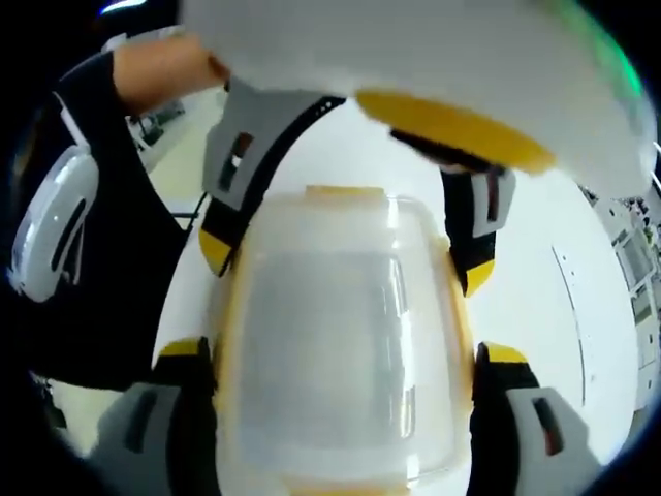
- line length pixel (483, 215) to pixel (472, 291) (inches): 2.6
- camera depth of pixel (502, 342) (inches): 6.8
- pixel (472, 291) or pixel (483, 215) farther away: pixel (472, 291)
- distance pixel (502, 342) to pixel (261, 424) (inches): 9.7
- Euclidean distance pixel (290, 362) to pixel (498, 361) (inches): 6.0
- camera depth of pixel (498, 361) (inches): 2.7
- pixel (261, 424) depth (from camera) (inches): 5.1
